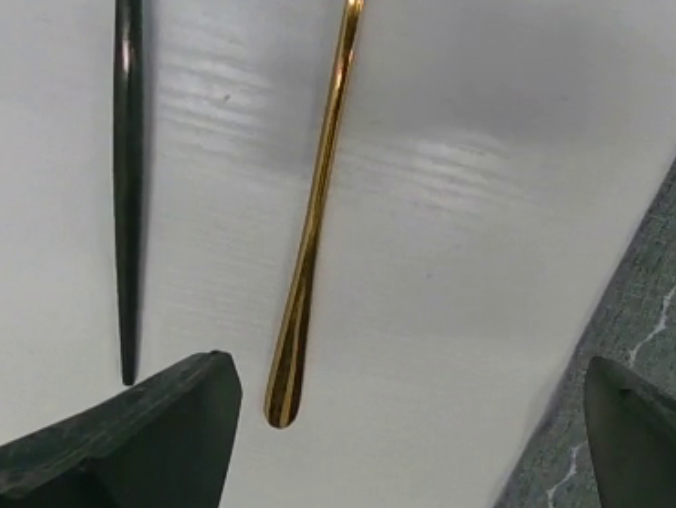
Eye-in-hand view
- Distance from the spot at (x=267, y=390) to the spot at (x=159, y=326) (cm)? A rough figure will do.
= 4
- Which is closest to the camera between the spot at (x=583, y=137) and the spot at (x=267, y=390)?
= spot at (x=583, y=137)
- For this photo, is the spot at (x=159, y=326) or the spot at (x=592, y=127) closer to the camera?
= spot at (x=592, y=127)
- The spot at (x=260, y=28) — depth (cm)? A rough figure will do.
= 19
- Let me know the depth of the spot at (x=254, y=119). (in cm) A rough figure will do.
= 20
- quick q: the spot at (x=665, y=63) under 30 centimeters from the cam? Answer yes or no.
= Yes
